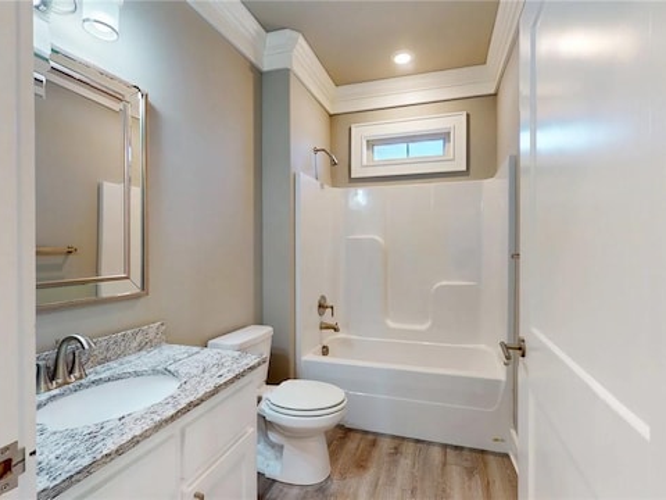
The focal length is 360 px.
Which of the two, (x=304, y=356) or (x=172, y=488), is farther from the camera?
(x=304, y=356)

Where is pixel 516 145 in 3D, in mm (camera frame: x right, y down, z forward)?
(1032, -585, 1962)

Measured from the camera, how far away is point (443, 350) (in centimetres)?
281

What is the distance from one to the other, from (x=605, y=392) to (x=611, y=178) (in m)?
0.35

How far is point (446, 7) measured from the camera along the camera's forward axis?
202 centimetres

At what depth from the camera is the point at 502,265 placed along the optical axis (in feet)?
8.27

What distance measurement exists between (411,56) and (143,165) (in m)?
1.97

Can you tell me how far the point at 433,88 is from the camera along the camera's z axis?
284 centimetres

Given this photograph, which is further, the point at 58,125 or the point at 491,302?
the point at 491,302

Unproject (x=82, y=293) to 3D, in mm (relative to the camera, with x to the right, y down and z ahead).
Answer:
(-885, 156, 1331)

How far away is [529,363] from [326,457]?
4.33 feet

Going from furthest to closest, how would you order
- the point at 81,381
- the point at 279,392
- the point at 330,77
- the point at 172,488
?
the point at 330,77 → the point at 279,392 → the point at 81,381 → the point at 172,488

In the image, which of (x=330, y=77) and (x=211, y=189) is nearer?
(x=211, y=189)

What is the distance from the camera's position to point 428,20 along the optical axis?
7.01 ft

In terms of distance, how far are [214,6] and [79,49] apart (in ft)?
2.85

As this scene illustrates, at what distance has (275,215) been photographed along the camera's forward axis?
243cm

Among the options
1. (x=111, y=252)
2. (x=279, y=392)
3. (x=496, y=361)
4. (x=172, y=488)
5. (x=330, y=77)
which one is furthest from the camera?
(x=330, y=77)

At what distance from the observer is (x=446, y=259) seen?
2.86 metres

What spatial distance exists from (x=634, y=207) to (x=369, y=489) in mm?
1833

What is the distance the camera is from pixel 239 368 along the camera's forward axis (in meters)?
1.29

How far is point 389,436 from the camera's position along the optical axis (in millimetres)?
2292

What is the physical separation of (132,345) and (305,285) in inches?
48.0

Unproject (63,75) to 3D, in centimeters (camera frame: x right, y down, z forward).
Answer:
(-91, -59, 127)
